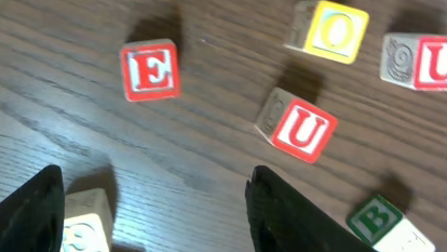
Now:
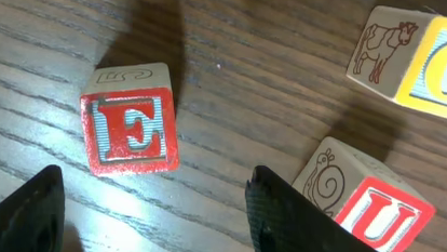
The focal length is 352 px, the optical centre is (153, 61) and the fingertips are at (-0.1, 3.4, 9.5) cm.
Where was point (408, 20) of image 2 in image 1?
[310, 4]
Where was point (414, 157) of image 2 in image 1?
[333, 101]
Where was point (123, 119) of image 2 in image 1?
[147, 64]
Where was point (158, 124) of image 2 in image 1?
[167, 67]
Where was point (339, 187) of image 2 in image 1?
[280, 111]
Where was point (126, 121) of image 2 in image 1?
[149, 65]
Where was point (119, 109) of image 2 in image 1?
[144, 57]
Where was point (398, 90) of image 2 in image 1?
[306, 43]
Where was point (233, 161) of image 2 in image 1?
[215, 106]
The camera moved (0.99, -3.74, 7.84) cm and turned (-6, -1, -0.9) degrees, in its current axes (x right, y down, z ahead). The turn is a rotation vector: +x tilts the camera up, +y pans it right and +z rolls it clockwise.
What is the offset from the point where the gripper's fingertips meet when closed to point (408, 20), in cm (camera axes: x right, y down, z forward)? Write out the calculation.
Match in image 1: (310, 4)
Lens distortion: small
Without the rotation = (310, 4) rotated by (6, 1, 0.9) degrees = (322, -33)
Shift in x = 322 - 408 = -86 px
Pixels from centre = 322 - 153 = 169 px
Depth = (focal length * move right - pixels from centre * move ahead) / shift = (352 * 0.99 - 169 * 7.84) / (-86) = (348.48 - 1324.96) / (-86) = -976.48 / (-86) = 11.4 cm
Right of the camera = (x - centre x) * depth / focal length = (408 - 153) * 11.4 / 352 = 8.3 cm
Down from the camera = (y - centre y) * depth / focal length = (20 - 61) * 11.4 / 352 = -1.3 cm
Offset = (right, down, depth) - fingertips = (8.3, -1.3, 11.4) - (-0.1, 3.4, 9.5) = (8.4, -4.7, 1.9) cm
Between the fingers? no
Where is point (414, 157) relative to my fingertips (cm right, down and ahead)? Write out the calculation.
Match in image 1: (333, 101)
Lens distortion: small
Without the rotation = (333, 101) rotated by (6, 1, 0.9) degrees = (339, 67)
Shift in y = 67 - 157 = -90 px
Pixels from centre = 67 - 61 = 6 px
Depth = (focal length * move down - pixels from centre * move ahead) / shift = (352 * (-3.74) - 6 * 7.84) / (-90) = (-1316.48 - 47.04) / (-90) = -1363.52 / (-90) = 15.2 cm
Right of the camera = (x - centre x) * depth / focal length = (414 - 153) * 15.2 / 352 = 11.3 cm
Down from the camera = (y - centre y) * depth / focal length = (157 - 61) * 15.2 / 352 = 4.1 cm
Offset = (right, down, depth) - fingertips = (11.3, 4.1, 15.2) - (-0.1, 3.4, 9.5) = (11.4, 0.7, 5.7) cm
Between the fingers? no
